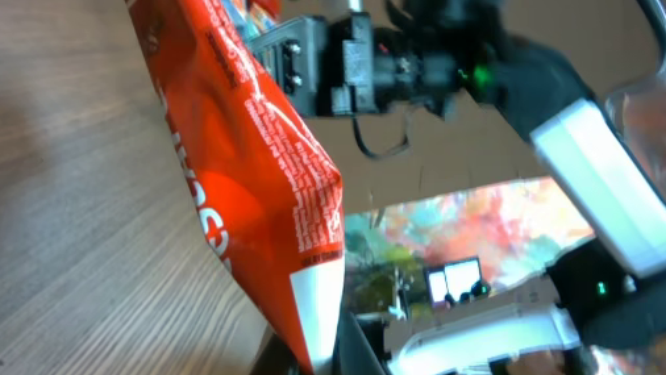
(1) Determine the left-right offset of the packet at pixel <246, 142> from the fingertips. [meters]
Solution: 0.013 m left.
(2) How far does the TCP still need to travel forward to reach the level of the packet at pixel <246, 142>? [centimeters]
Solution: 0.7 cm.
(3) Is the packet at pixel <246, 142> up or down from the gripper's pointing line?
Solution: Up.
